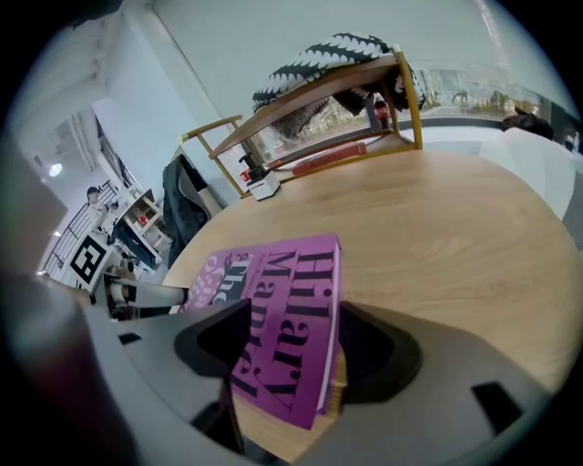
Work out how far the point at (358, 215) is from the point at (281, 112).
[A] 18.3 centimeters
[B] 42.3 centimeters
[C] 27.8 centimeters
[D] 12.0 centimeters
B

Work out how far the point at (171, 254) is from the point at (283, 337).
[A] 176.6 centimeters
[B] 81.9 centimeters
B

Work out how far the point at (218, 237) is from the point at (273, 194).
[A] 20.7 centimeters
[B] 30.1 centimeters
A

Is the point at (273, 194) more remote from the camera than the point at (248, 311)?
[A] Yes
[B] No
A

Along the viewing direction, how far away is the point at (171, 254)?
[A] 34.4 centimeters
[B] 58.3 centimeters
B

Which is further off, the point at (358, 215) or the point at (281, 112)?
[A] the point at (281, 112)
[B] the point at (358, 215)
A

